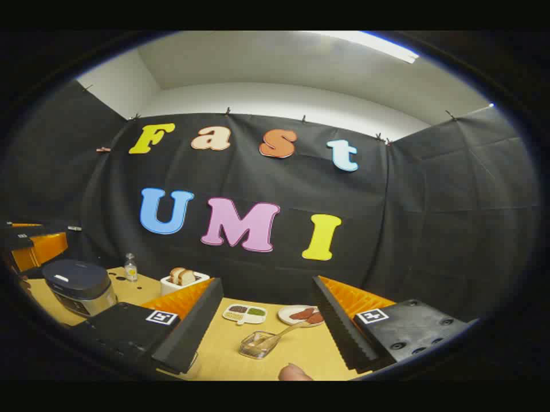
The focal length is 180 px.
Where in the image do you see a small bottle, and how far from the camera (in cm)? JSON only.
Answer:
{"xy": [130, 267], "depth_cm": 56.7}

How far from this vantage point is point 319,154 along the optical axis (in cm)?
88.8

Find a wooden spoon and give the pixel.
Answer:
(278, 336)

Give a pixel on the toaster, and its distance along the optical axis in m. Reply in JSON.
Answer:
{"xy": [184, 280], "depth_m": 0.501}

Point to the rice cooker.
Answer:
(78, 286)

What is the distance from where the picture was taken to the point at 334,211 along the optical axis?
849mm

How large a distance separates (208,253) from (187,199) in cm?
34.3

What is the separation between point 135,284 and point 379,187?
1.512 metres

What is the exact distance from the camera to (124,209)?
729mm

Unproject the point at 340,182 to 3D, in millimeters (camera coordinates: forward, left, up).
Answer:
(872, -347, 145)

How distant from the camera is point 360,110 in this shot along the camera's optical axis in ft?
3.206

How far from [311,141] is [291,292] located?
93.4 cm

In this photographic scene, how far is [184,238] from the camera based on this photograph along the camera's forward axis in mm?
803

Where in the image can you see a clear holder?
[259, 349]

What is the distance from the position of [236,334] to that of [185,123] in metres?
1.276

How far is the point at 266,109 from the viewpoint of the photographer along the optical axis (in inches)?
37.33

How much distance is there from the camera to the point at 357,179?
881 millimetres

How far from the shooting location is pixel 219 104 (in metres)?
0.948

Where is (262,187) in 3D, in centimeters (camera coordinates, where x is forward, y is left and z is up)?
(84.1, 5.9, 10.0)
